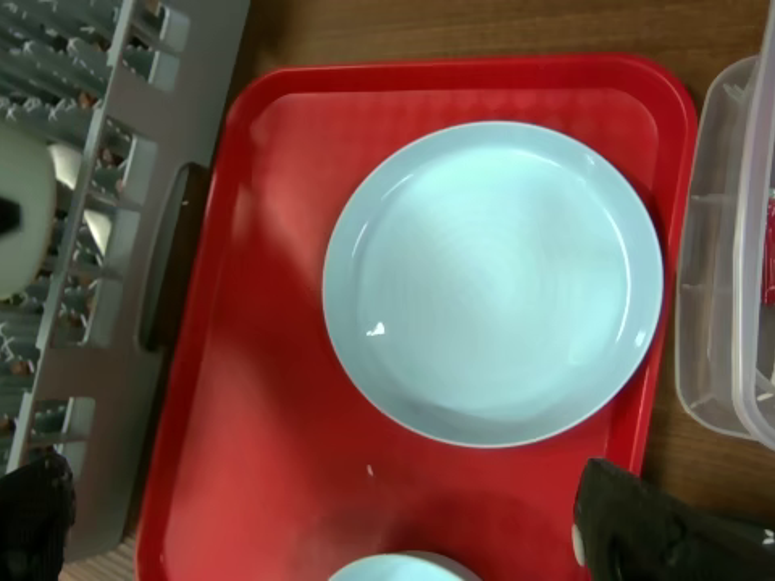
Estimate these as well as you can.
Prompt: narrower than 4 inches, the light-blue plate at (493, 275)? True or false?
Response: false

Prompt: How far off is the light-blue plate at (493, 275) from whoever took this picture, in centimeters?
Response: 30.7 centimeters.

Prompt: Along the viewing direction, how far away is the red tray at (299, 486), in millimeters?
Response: Estimated at 343 millimeters.

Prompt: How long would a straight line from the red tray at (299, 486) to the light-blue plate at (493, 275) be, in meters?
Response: About 0.183 meters.

